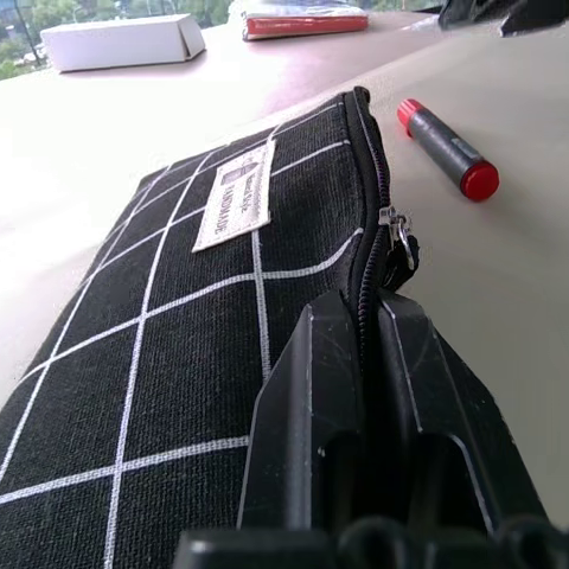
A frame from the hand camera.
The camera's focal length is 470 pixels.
The red marker near 452,153 width, in centimeters? Tell me briefly.
About 1.4 centimetres.

From where this photo was taken, how far away is the red marker near 452,153, in centimeters? Tell me briefly.
19.7 centimetres.

